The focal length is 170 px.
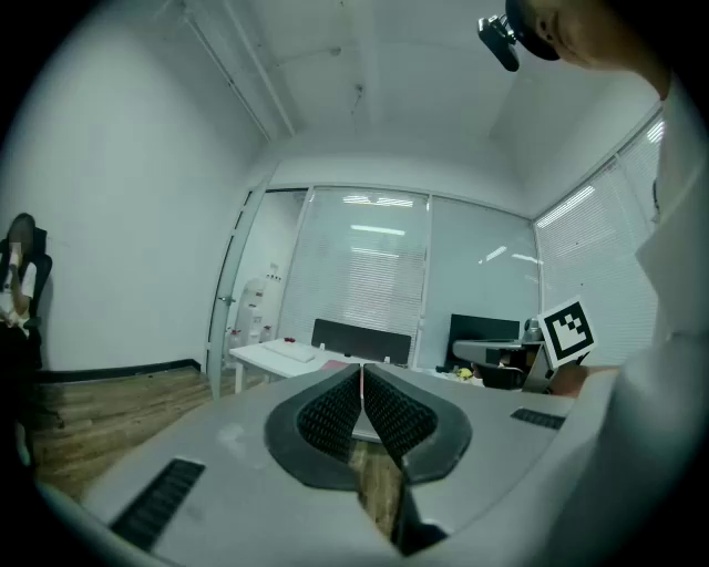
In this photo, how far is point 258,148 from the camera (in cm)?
178.8

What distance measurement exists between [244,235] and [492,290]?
2119mm

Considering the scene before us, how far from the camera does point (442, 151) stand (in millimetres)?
1551

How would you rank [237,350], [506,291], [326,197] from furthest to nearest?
[326,197] > [506,291] > [237,350]

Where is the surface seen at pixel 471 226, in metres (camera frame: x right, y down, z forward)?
(1.088, -0.540, 1.366)

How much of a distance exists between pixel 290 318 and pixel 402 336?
96.4 cm

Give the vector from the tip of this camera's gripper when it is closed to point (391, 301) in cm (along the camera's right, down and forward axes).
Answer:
(27.7, 10.0, 123.8)

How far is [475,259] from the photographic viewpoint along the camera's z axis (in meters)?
1.304

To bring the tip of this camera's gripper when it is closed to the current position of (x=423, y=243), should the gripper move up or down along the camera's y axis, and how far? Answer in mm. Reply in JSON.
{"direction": "up", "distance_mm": 411}

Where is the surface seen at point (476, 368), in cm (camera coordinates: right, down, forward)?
(17.2, 12.2, 19.4)

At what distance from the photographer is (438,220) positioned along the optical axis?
1.419 meters

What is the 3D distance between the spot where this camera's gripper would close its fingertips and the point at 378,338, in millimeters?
1217

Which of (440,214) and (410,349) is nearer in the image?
(410,349)

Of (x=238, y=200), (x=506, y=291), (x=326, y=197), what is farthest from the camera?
(x=238, y=200)

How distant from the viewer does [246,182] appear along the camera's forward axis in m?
1.800

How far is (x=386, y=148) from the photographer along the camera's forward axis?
1628 mm

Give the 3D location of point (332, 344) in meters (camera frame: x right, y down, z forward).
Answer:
(-0.192, 0.498, 1.291)

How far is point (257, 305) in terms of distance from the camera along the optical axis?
225.0 cm

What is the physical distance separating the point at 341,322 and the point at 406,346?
0.547 m

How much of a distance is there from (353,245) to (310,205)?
2.196ft

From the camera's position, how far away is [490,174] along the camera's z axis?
1.443 meters

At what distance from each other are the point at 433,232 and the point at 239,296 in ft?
8.649

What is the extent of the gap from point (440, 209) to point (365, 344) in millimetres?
1412

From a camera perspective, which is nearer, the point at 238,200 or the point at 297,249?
the point at 297,249

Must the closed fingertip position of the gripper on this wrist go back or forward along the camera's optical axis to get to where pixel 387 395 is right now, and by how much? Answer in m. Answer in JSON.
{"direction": "back", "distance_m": 0.028}

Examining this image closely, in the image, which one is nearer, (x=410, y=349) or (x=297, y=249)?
(x=410, y=349)

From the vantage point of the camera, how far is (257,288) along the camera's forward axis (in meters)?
2.279
